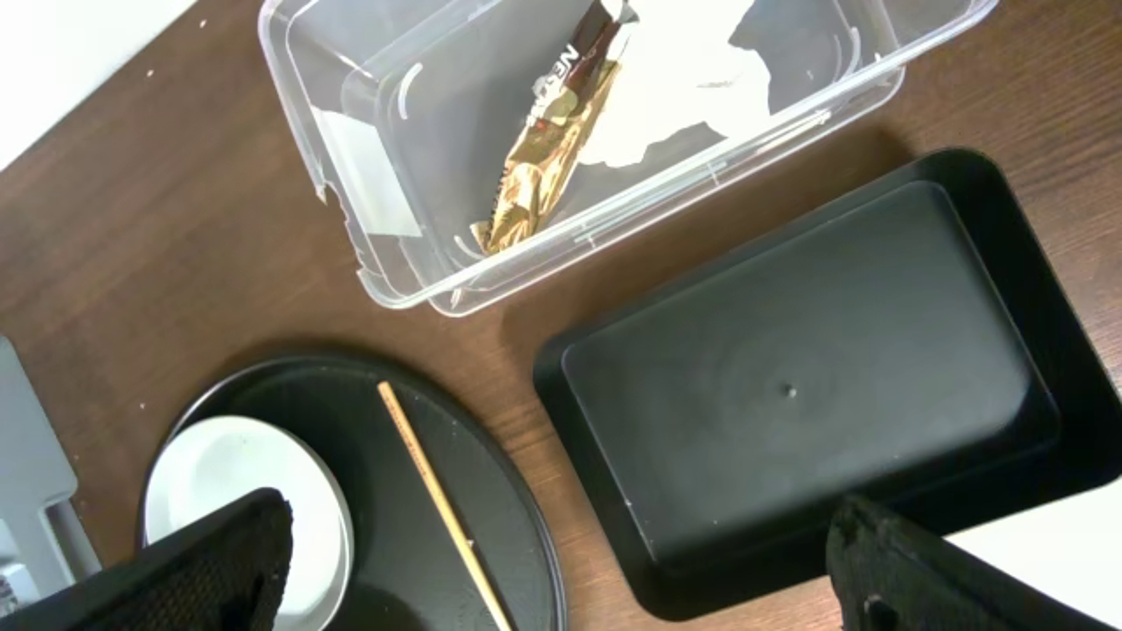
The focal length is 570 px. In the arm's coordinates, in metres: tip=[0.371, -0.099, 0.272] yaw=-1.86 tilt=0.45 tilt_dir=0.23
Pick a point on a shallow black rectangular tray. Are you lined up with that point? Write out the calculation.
Shallow black rectangular tray: pixel (866, 361)
Spot straight below the gripper: (660, 352)
Offset right in the image ~ 0.120 m
Offset up in the image ~ -0.002 m
Image right, in the arm's axes = (cos(yaw), sin(yaw)) = (cos(-1.86), sin(-1.86)) = (-0.285, -0.958)
Image up, in the arm's axes = (-sin(yaw), cos(yaw)) = (0.958, -0.285)
Move = offset right * image right + offset up * image up = 0.120 * (-0.285, -0.958) + (-0.002) * (0.958, -0.285) = (-0.036, -0.114) m
Goal = tip + move = (0.371, -0.099) + (-0.036, -0.114) = (0.335, -0.213) m
Distance to move = sqrt((-0.036)**2 + (-0.114)**2) = 0.120 m
Lined up (within 0.02 m)? 0.120 >= 0.02, so no
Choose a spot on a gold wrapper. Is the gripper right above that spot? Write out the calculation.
Gold wrapper: pixel (574, 88)
Spot straight below the gripper: (660, 352)
Offset right in the image ~ -0.042 m
Offset up in the image ~ 0.146 m
Image right, in the arm's axes = (cos(yaw), sin(yaw)) = (cos(-1.86), sin(-1.86)) = (-0.285, -0.958)
Image up, in the arm's axes = (-sin(yaw), cos(yaw)) = (0.958, -0.285)
Move = offset right * image right + offset up * image up = -0.042 * (-0.285, -0.958) + 0.146 * (0.958, -0.285) = (0.152, -0.001) m
Goal = tip + move = (0.371, -0.099) + (0.152, -0.001) = (0.523, -0.100) m
Distance to move = sqrt(0.152**2 + (-0.001)**2) = 0.152 m
Lined up (within 0.02 m)? 0.152 >= 0.02, so no
